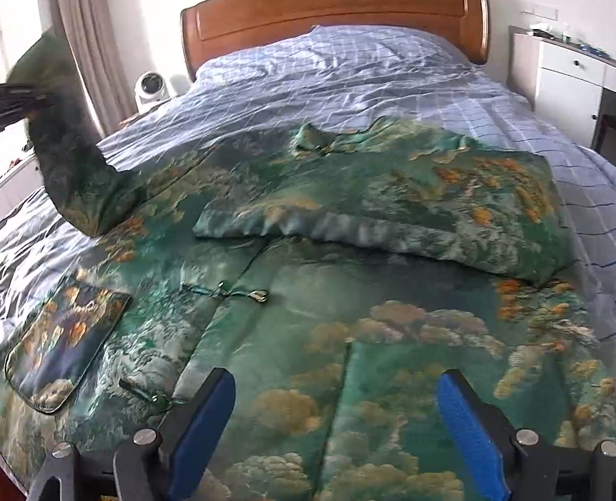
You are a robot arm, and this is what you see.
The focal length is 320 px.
Along the camera's viewing axis, the collar at x=311, y=138 is 17.7 inches out.
Seen from the camera, the green patterned robe at x=340, y=298 lies at a depth of 8.2 inches.
Looking at the surface at x=119, y=267 and the surface at x=356, y=80, what sits nearer the lens is the surface at x=119, y=267.
Between the surface at x=349, y=285 and the surface at x=341, y=81, the one lying at greater depth is the surface at x=341, y=81.
